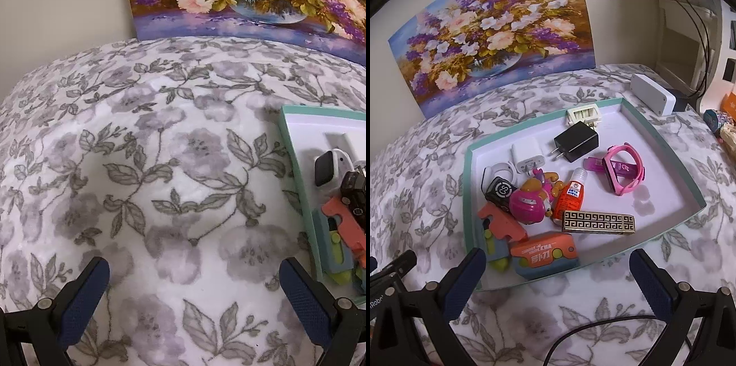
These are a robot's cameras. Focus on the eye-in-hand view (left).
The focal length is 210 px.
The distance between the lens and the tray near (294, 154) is 190 mm.
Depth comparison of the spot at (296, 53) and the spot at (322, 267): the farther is the spot at (296, 53).
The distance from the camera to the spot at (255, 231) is 189 mm.
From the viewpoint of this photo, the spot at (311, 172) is 207 mm away.
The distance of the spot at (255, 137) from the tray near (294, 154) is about 62 mm.
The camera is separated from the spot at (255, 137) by 241 mm.
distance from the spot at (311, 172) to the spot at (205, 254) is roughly 149 mm
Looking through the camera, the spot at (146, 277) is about 183 mm away.
